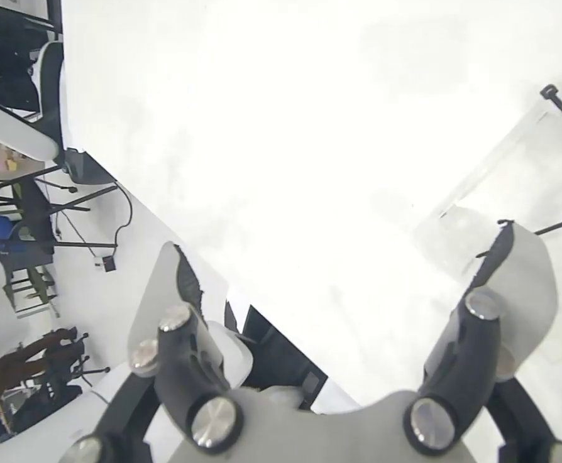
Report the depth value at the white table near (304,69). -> 9.1 inches
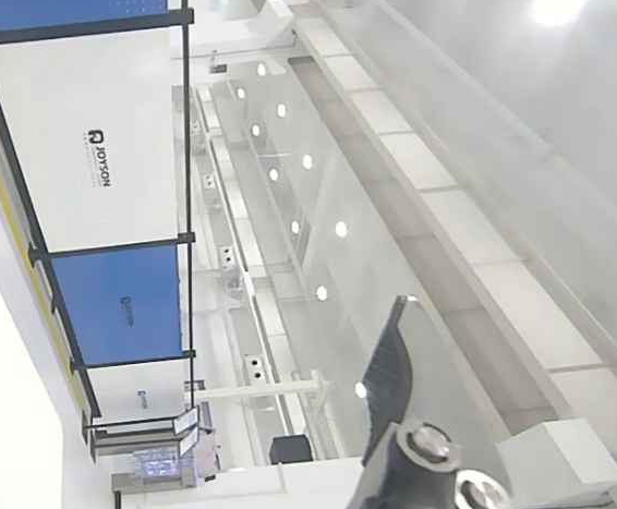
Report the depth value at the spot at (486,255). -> 182.1 inches
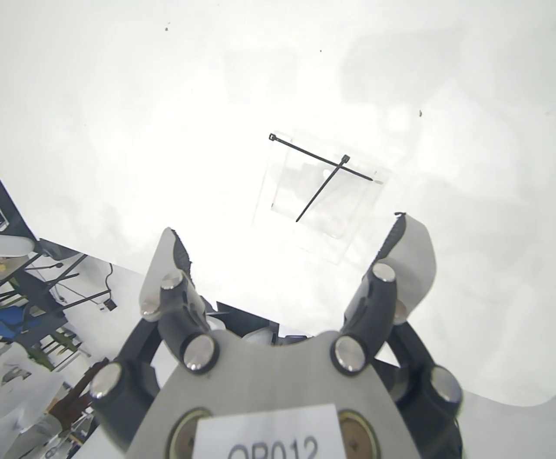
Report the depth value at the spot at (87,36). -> 8.5 inches
